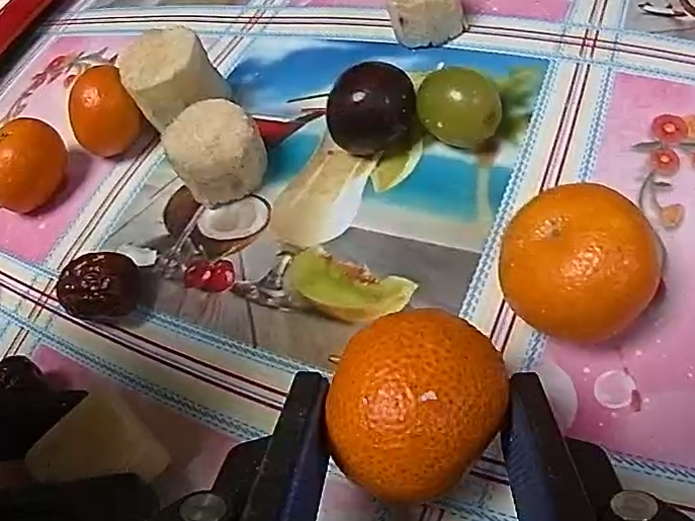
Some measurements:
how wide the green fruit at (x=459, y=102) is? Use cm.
Approx. 2.5 cm
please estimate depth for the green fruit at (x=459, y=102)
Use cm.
Approx. 17.9 cm
